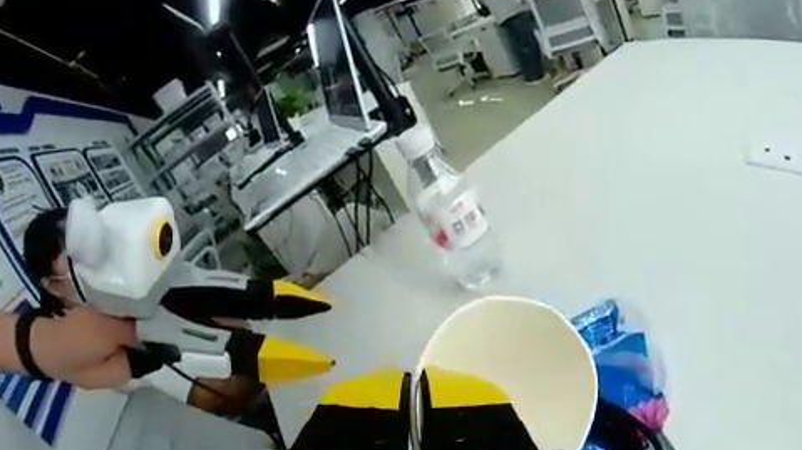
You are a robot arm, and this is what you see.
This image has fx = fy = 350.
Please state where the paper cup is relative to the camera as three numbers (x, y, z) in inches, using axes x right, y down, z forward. (1.5, 1.9, 4.6)
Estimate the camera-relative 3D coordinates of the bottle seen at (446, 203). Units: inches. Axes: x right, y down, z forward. (1.4, -0.3, 12.2)
